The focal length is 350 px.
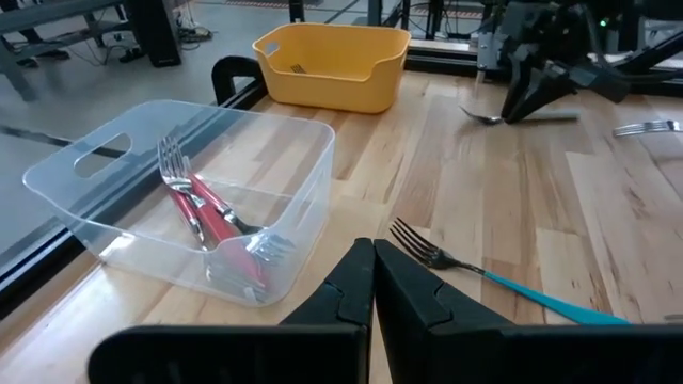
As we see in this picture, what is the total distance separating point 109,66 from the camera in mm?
3086

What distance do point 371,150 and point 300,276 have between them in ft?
0.624

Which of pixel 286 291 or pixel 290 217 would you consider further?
pixel 286 291

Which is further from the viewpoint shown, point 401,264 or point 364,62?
point 364,62

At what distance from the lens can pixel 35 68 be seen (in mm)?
3045

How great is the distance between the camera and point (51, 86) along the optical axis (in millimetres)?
2760

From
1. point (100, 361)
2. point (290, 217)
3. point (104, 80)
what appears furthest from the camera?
point (104, 80)

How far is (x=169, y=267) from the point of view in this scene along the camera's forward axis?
24.4 centimetres

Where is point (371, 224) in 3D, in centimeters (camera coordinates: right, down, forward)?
(2.5, 2.6, 31.0)

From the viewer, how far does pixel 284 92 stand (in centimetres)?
48.3

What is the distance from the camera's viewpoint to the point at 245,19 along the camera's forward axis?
13.929 ft

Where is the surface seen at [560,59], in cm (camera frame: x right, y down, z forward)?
(24.2, -15.2, 38.2)

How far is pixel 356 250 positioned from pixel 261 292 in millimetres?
161

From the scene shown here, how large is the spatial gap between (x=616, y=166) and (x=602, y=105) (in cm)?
16.7

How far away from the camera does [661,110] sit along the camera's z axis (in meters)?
0.469

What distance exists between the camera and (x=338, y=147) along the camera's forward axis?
411 mm

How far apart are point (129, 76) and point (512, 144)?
334.6cm
